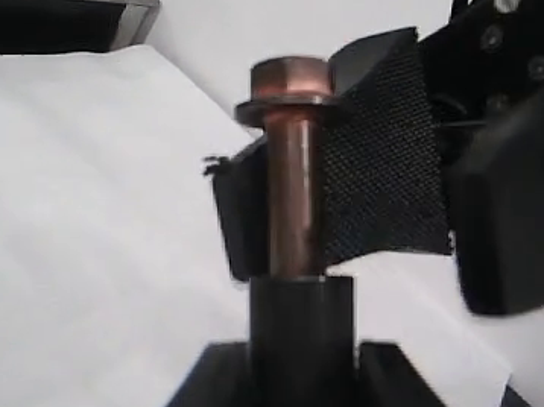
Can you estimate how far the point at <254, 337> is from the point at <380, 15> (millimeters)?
723mm
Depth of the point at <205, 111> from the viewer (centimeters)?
89.0cm
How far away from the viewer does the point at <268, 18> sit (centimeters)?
86.7cm
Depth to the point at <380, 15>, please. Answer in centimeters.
79.2cm
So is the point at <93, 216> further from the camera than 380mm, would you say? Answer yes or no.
Yes
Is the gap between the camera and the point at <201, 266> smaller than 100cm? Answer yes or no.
Yes
